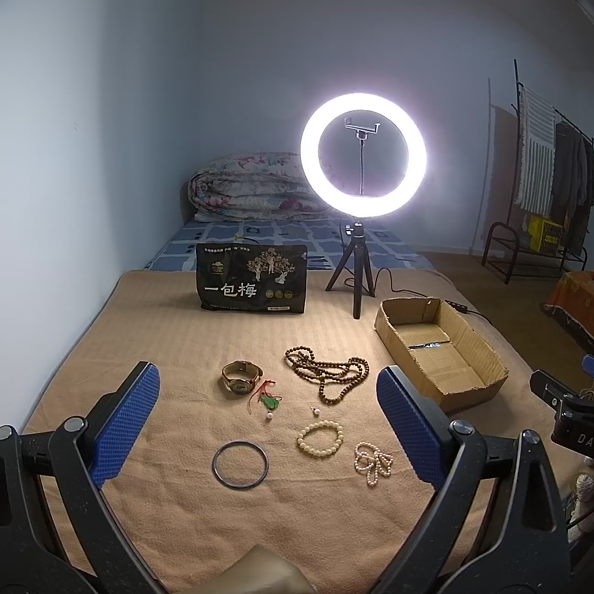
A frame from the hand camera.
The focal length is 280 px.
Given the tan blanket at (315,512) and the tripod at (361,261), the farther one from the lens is the tripod.
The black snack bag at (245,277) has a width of 14.2 centimeters.
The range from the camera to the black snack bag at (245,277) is 59.9 centimeters.
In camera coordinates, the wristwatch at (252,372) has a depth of 44.6 centimeters.
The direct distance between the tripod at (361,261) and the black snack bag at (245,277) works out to 25.8 centimeters.
